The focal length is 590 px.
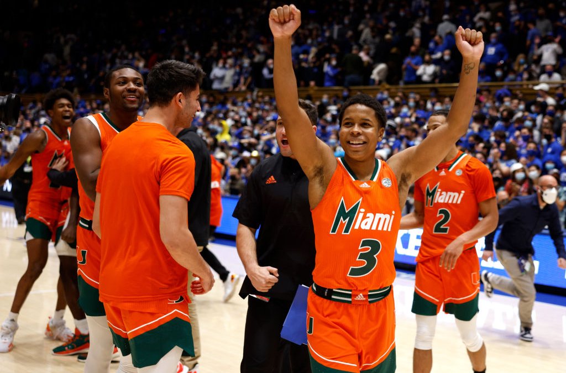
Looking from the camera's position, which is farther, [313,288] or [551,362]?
[551,362]

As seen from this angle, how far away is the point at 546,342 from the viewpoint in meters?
5.99

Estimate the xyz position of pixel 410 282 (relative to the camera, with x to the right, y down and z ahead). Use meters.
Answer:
(1.81, 1.36, 8.36)

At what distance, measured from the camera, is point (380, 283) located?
2787mm

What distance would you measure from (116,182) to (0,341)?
130 inches

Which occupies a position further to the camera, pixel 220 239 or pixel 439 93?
pixel 439 93

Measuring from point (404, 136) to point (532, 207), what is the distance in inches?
238

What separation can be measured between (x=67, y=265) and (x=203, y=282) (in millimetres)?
2693

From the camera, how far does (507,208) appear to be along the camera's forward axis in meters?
6.49

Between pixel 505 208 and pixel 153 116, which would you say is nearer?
pixel 153 116

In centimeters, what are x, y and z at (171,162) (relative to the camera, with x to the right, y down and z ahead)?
(-50, -11, 266)

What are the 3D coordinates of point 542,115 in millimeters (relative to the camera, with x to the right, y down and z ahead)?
(5128, -1409, 11648)

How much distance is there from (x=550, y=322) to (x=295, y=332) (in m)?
4.66

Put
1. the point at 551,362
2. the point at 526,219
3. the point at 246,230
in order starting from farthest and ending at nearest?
the point at 526,219
the point at 551,362
the point at 246,230

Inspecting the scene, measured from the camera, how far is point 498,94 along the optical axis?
43.5 feet

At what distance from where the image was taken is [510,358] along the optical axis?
5500 mm

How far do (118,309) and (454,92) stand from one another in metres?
12.9

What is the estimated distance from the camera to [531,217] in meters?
6.41

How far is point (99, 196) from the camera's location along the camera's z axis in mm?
3113

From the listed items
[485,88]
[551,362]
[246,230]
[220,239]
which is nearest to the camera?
[246,230]

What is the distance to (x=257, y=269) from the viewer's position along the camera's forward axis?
3.08m

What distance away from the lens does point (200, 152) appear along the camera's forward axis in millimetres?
4141

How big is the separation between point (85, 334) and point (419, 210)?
3.04 m
